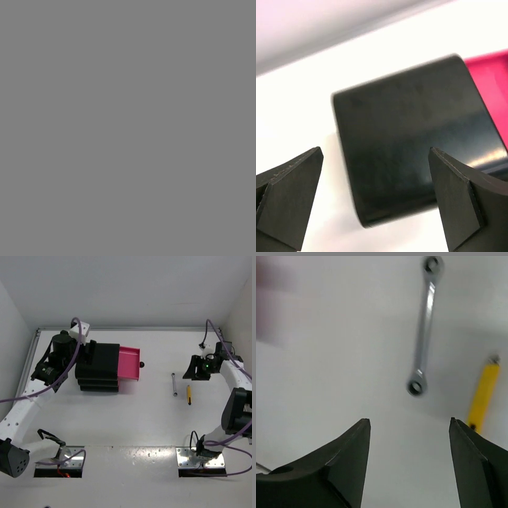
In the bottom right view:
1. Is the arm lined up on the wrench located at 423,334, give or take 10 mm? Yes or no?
No
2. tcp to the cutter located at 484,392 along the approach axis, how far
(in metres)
0.066 m
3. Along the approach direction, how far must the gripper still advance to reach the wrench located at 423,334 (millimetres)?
121 mm
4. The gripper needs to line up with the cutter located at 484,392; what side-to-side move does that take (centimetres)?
Right 7.1 cm
